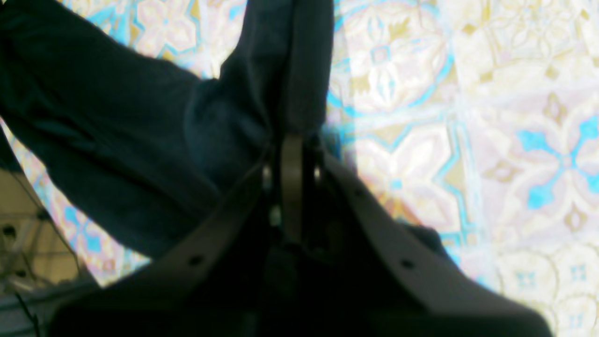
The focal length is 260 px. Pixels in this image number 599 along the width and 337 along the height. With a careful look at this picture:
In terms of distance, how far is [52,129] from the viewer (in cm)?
21.8

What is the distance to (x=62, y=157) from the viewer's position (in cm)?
21.0

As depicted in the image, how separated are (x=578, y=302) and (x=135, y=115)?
306 mm

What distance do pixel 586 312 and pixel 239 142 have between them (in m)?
0.213

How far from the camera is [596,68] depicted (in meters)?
0.138

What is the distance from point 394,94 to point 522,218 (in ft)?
0.333

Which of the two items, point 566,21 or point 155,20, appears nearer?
point 566,21

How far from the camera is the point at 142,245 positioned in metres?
0.183

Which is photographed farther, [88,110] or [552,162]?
[88,110]

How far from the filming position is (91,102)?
21.5 centimetres

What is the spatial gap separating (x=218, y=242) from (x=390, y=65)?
0.161 m

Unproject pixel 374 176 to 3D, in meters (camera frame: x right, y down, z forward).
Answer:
(0.048, 0.005, 0.166)

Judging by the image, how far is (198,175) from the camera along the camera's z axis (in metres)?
0.181

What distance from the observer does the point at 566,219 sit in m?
0.135

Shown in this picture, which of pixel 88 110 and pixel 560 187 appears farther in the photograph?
pixel 88 110

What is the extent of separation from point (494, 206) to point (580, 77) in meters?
0.085

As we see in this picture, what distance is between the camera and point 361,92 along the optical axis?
17.5 centimetres

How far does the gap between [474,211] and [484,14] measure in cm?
12.2

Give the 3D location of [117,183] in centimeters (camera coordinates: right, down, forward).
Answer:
(-13.9, 1.1, 19.6)

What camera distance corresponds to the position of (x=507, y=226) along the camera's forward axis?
143 millimetres

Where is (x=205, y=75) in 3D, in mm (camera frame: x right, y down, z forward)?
(-74, -74, 203)
